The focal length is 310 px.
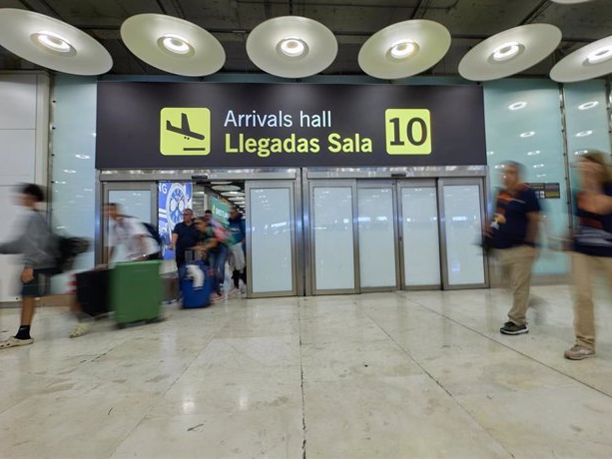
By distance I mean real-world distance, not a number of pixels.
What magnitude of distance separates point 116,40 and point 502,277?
7243mm

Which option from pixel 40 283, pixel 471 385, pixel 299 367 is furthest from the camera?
pixel 40 283

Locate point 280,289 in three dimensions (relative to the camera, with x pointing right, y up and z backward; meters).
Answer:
(-0.45, -1.07, -5.46)

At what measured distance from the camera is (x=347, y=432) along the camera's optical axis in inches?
58.8

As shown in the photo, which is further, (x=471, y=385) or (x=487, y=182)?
(x=487, y=182)

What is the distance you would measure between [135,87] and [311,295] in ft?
15.8

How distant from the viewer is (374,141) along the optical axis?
18.4 ft

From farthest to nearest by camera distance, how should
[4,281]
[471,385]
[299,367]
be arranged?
[4,281]
[299,367]
[471,385]

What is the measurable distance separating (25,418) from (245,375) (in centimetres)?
121

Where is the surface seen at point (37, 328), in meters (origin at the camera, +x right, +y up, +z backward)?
(-3.24, -1.20, -3.83)

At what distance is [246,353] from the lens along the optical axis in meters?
2.66

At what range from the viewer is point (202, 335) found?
3239mm

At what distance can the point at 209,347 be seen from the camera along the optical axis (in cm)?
285

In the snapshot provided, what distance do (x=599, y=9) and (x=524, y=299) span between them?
539cm

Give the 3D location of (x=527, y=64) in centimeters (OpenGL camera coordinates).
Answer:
(304, 226, -407)

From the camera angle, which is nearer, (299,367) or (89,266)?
(299,367)

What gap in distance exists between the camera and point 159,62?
404 centimetres

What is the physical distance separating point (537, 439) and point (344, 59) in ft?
21.2

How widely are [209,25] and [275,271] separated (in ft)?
14.3

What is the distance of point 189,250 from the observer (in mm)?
5096

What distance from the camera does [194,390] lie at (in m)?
2.01

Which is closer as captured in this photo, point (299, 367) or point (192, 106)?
point (299, 367)

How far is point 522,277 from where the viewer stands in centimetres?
293
